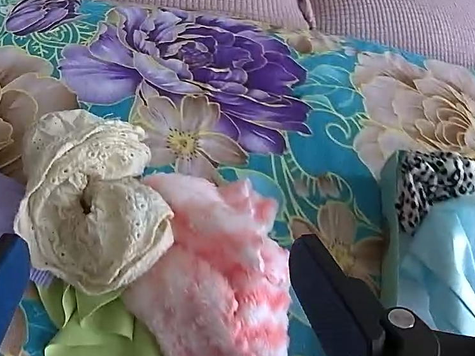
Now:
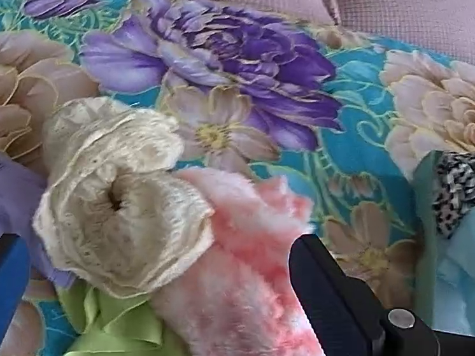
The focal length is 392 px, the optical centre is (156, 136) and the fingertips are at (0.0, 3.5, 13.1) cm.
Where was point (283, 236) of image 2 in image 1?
[239, 236]
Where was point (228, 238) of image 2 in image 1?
[189, 238]
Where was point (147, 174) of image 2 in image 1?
[115, 180]
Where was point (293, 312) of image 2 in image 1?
[250, 306]
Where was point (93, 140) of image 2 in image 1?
[64, 151]
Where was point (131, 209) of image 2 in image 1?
[99, 214]
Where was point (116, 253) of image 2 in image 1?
[87, 253]
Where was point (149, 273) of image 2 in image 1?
[116, 271]
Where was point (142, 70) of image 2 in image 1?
[117, 81]
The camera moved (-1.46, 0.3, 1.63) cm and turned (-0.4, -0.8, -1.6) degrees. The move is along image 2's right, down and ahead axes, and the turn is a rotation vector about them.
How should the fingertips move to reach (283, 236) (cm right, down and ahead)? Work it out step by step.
Match in image 1: (239, 236)
Lens distortion: too large to triangulate
Depth by eye ≈ 15.1 cm
Right of the camera ≈ 5.2 cm
Down from the camera ≈ 4.1 cm
Offset = (right, down, depth) - fingertips = (5.2, 4.1, 15.1) - (0.0, 3.5, 13.1) = (5.2, 0.6, 2.0) cm
Between the fingers? no
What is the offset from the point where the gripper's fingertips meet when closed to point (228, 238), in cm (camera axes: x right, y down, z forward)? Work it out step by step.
Match in image 1: (189, 238)
Lens distortion: small
Without the rotation = (189, 238) rotated by (0.4, 0.8, 1.6) degrees = (192, 236)
Parallax in x = 192 - 228 = -36 px
Pixels from centre = 192 - 156 = 36 px
Depth = (focal length * move right - pixels from centre * move ahead) / parallax = (392 * (-1.46) - 36 * 1.63) / (-36) = (-572.32 - 58.68) / (-36) = -631 / (-36) = 17.5 cm
Right of the camera ≈ 3.3 cm
Down from the camera ≈ 4.7 cm
Offset = (right, down, depth) - fingertips = (3.3, 4.7, 17.5) - (0.0, 3.5, 13.1) = (3.3, 1.2, 4.4) cm
Between the fingers? no
